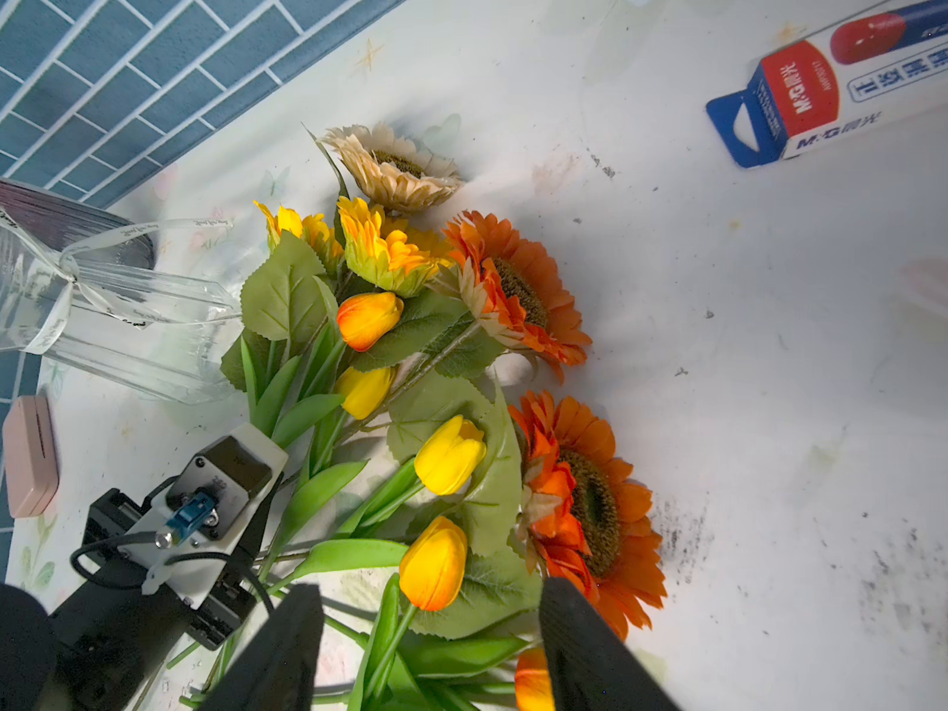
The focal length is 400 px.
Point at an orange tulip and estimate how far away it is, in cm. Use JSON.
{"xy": [368, 312], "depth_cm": 25.7}
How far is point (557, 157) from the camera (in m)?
0.27
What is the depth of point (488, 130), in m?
0.30
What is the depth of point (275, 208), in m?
0.41
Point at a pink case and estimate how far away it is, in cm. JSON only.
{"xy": [29, 442], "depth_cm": 53.0}
